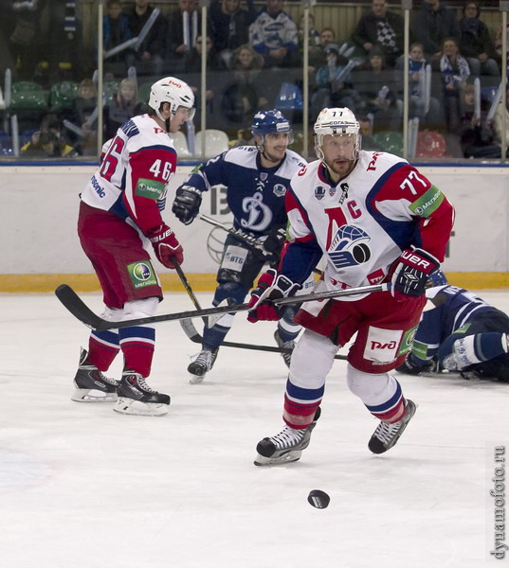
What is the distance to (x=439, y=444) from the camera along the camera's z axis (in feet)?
21.6

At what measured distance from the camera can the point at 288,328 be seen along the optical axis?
30.9 feet

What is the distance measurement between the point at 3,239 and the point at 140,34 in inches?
74.8

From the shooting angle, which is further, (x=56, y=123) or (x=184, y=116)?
(x=56, y=123)

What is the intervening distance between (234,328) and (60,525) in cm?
672

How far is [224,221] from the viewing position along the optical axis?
14219 mm

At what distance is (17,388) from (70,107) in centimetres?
653

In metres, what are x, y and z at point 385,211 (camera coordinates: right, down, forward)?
(0.34, -0.19, 5.83)

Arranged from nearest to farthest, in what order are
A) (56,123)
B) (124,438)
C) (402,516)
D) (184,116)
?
(402,516), (124,438), (184,116), (56,123)

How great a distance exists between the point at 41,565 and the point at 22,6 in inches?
422

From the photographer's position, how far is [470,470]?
19.4ft

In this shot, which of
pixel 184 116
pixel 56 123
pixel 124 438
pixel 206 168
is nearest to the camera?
pixel 124 438

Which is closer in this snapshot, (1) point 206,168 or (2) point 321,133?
(2) point 321,133

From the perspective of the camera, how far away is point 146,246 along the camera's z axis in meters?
8.02

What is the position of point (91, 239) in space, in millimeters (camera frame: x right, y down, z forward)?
(-568, -157, 7785)

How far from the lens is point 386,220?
5.86 m

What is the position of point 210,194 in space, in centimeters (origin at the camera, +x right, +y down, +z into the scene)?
(-28, -57, 1413)

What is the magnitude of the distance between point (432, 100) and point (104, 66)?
232 cm

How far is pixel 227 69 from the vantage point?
15.0 metres

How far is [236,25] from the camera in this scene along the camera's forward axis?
49.7 ft

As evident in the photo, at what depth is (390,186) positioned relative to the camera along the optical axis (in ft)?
18.9

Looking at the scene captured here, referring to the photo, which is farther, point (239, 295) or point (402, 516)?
point (239, 295)

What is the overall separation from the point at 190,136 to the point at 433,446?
336 inches
